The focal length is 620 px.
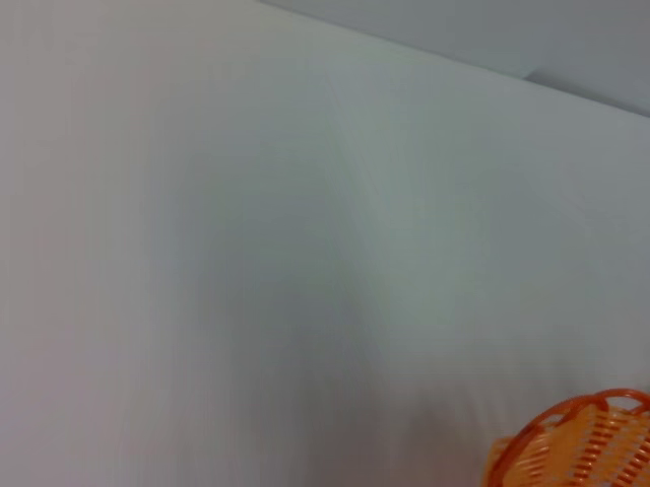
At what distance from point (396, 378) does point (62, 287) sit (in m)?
0.14

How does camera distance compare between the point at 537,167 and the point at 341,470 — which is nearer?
the point at 341,470

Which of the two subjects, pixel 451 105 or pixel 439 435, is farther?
pixel 451 105

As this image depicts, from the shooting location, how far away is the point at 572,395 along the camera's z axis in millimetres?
331

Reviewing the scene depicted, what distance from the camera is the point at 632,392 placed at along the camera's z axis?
1.154 ft

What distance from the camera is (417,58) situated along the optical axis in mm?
401

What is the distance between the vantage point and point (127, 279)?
0.736 feet

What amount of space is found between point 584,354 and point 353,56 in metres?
0.22

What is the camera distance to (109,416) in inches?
7.88

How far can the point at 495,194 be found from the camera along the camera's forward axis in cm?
38.1

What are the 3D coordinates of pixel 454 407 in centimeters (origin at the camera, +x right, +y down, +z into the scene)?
(6.2, 7.3, 28.3)

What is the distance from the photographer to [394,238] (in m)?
0.31

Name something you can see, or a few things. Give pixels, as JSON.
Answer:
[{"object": "basket", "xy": [579, 446]}]

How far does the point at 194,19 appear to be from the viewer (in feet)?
1.00

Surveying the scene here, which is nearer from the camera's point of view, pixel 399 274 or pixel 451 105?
pixel 399 274

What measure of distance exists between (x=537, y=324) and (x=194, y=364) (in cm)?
20.6

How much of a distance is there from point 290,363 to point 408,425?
60mm

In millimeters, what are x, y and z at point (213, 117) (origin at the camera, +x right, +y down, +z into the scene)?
(-48, -59, 283)
